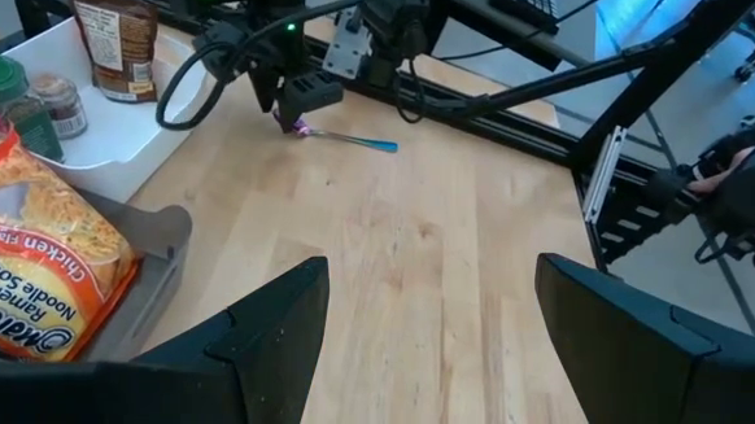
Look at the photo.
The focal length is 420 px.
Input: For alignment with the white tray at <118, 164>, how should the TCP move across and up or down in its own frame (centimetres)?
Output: Left 24.5 cm, down 4.1 cm.
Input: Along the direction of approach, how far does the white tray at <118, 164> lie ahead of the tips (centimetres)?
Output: 24.7 cm.
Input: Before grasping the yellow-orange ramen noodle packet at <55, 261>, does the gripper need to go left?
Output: Yes.
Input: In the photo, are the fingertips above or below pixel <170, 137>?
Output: Below.
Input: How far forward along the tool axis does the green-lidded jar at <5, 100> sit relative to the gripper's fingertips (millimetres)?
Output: 225 mm.
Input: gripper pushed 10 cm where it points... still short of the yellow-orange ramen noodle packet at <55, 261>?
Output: Yes.
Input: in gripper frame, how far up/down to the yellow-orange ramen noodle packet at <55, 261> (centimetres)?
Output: Down 8.8 cm.
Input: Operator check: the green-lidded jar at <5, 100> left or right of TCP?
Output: Left.
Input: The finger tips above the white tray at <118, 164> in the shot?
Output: No.
